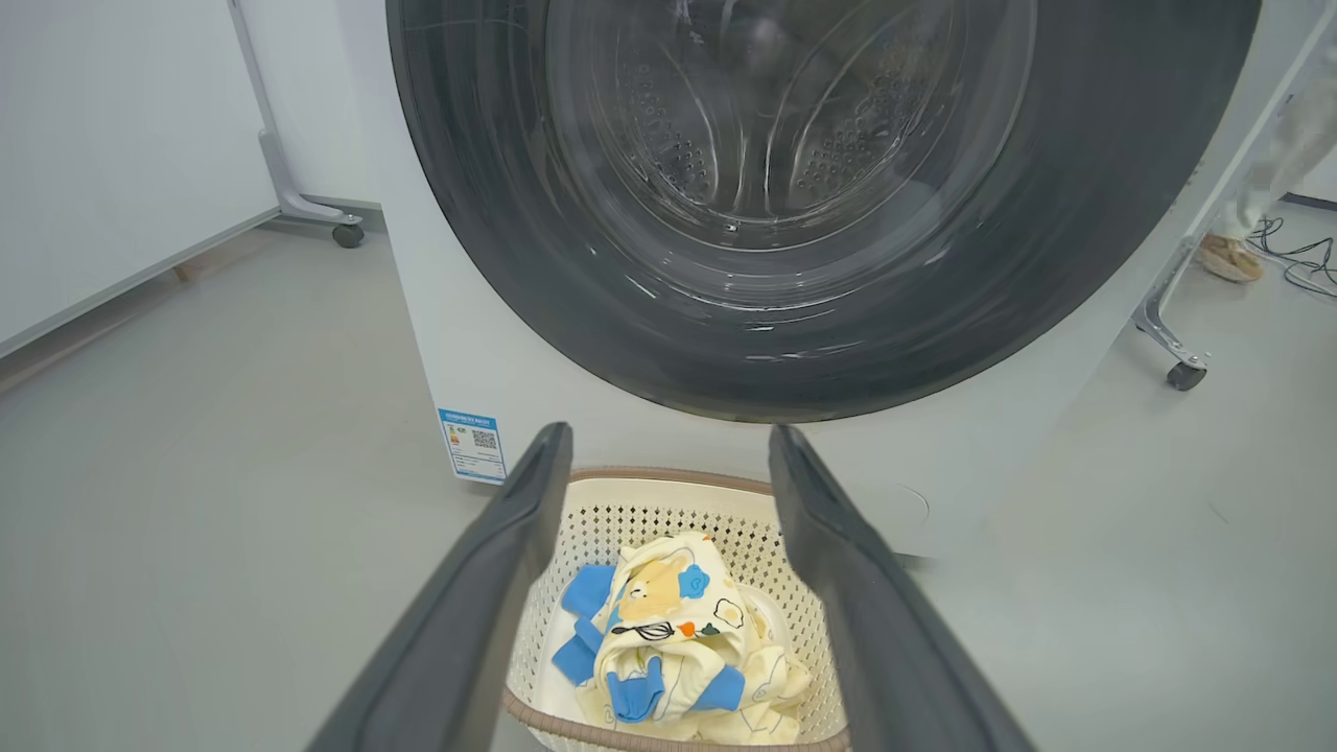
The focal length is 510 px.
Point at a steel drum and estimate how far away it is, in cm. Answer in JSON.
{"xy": [751, 137], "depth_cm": 36.5}
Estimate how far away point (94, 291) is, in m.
0.775
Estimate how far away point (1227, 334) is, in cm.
105.8
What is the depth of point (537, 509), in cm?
8.4
